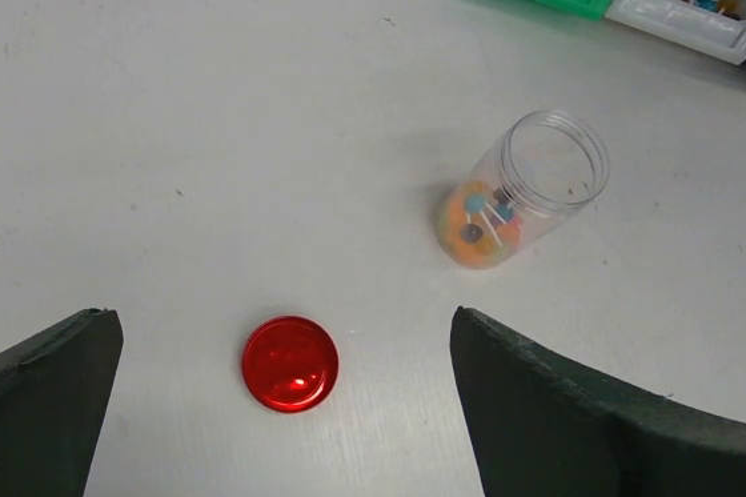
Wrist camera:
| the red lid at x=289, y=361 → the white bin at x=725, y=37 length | 447 mm |
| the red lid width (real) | 64 mm |
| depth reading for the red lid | 390 mm |
